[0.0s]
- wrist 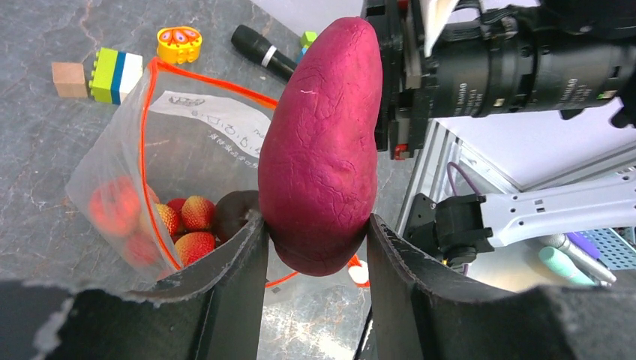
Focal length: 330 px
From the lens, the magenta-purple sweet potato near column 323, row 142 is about 11 cm away.
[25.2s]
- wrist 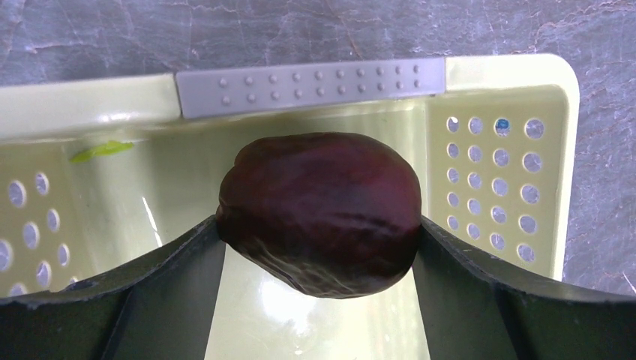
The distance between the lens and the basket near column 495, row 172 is 16 cm.
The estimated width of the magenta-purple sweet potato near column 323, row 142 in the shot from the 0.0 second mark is 4 cm.
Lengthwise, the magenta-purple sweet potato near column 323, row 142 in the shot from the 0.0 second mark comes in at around 10 cm.
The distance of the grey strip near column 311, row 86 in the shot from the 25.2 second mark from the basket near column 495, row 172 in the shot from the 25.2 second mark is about 12 cm.
